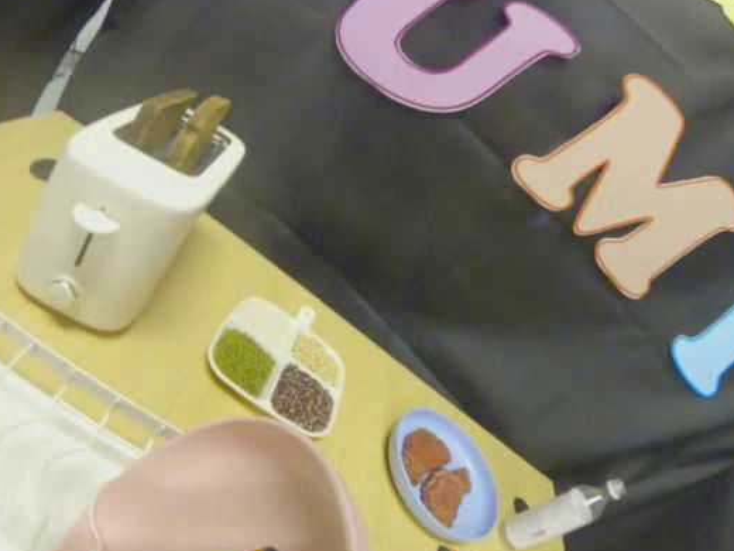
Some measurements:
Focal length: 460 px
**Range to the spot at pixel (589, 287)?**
76.2 cm.

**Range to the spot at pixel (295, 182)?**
77.9 cm.

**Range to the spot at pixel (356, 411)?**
55.9 cm.

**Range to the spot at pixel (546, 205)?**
73.0 cm.

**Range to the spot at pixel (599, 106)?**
65.3 cm.

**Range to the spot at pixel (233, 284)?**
60.0 cm.

